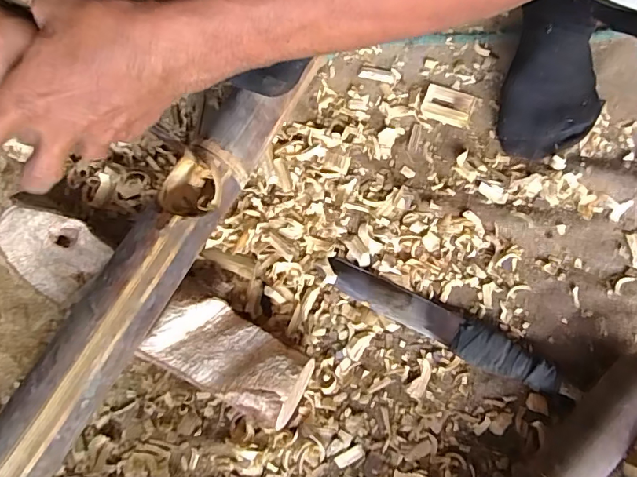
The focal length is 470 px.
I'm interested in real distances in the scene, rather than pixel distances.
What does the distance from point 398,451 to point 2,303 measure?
418 millimetres

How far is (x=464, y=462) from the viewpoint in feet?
1.399

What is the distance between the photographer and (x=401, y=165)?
0.505m

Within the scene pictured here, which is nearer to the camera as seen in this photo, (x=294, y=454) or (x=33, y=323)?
(x=294, y=454)

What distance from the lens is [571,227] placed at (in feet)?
1.535

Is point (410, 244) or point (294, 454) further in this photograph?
point (410, 244)

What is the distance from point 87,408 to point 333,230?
0.869 ft

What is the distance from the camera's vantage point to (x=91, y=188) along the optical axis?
0.504 meters

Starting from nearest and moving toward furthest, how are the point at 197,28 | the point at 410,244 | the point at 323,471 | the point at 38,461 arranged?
the point at 197,28 → the point at 38,461 → the point at 323,471 → the point at 410,244

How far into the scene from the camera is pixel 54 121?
309 millimetres

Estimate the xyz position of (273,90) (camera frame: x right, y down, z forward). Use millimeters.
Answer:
(-40, -134, 428)

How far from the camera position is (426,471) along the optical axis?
42.3cm

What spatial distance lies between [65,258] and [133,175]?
0.106 meters

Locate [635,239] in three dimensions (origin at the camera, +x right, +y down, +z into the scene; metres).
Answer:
(0.324, 0.001, 0.457)

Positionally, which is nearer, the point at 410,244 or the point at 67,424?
the point at 67,424

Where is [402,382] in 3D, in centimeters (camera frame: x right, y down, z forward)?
(8.2, 13.9, 44.9)

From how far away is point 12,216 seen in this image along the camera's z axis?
45.5cm

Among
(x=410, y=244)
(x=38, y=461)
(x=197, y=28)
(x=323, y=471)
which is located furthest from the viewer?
(x=410, y=244)

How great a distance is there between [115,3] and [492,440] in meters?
0.453

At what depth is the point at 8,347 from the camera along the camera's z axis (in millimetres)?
485

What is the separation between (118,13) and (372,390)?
0.365 metres

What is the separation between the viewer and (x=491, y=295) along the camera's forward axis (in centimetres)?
46.2

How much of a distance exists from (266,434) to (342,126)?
325mm
